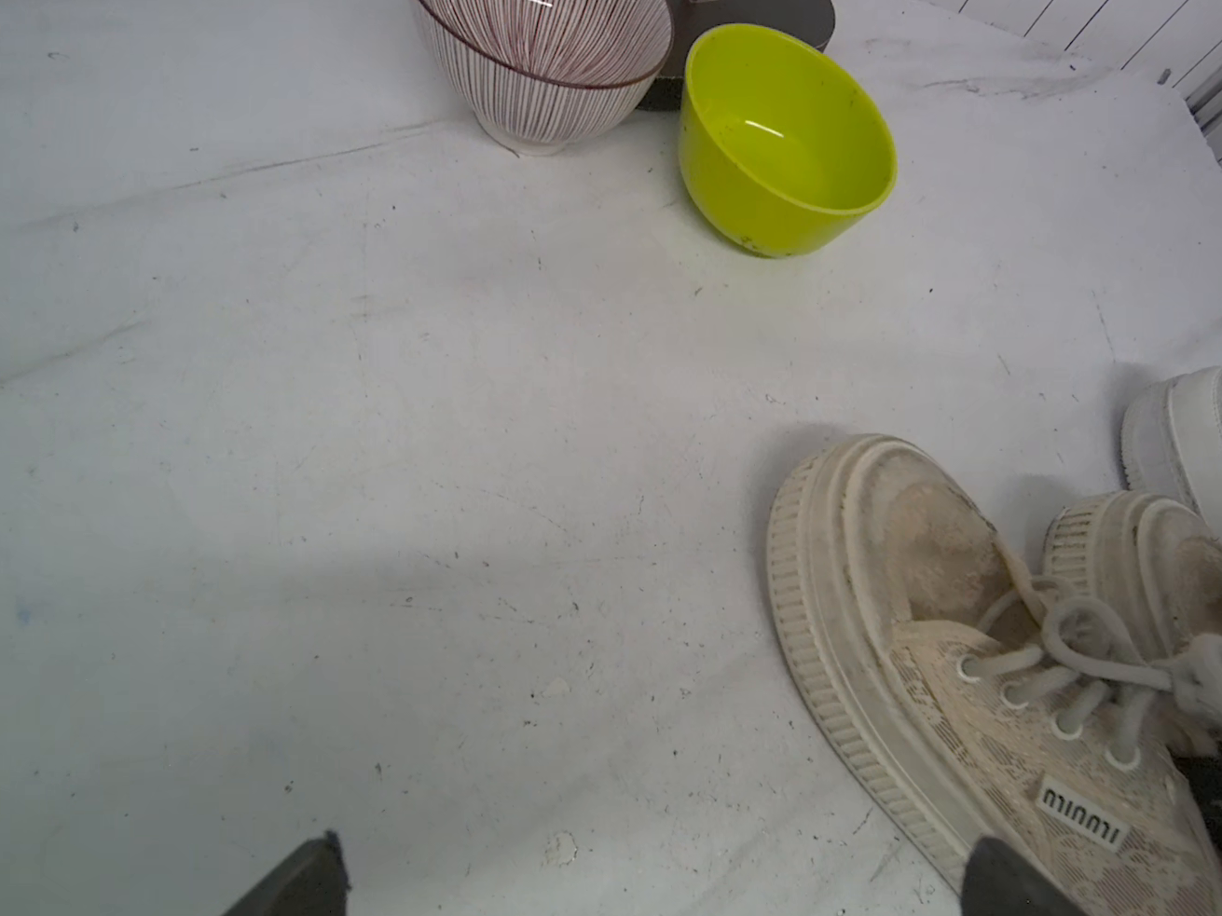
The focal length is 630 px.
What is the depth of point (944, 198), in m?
0.404
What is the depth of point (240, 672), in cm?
18.4
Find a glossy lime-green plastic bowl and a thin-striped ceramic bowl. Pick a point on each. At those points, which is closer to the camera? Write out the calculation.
Glossy lime-green plastic bowl: at (789, 165), depth ≈ 34.5 cm
Thin-striped ceramic bowl: at (547, 29), depth ≈ 30.2 cm
Compare the depths: 30.2 < 34.5
Answer: thin-striped ceramic bowl
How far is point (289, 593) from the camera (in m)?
0.196
